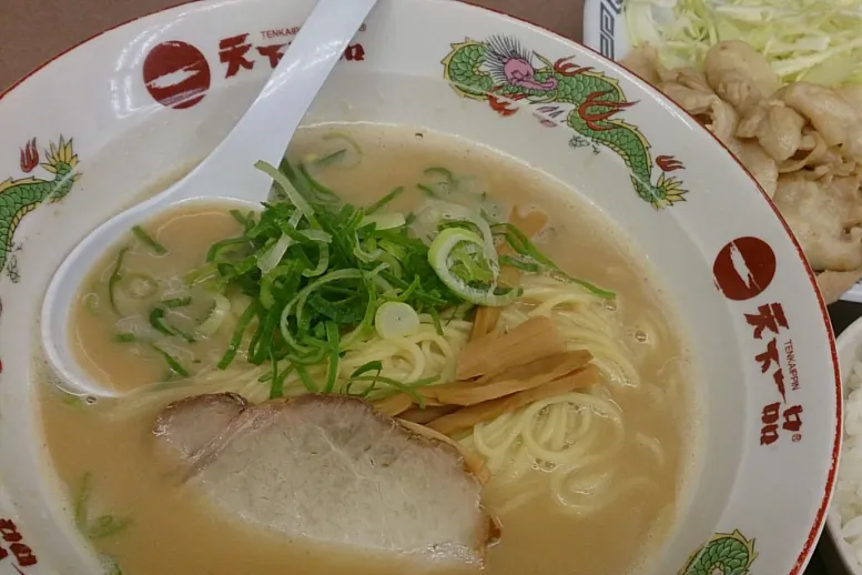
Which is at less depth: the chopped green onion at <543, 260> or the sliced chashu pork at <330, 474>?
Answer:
sliced chashu pork
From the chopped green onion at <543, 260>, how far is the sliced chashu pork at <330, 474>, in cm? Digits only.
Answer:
8.1
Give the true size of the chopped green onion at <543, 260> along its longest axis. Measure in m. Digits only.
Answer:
0.038
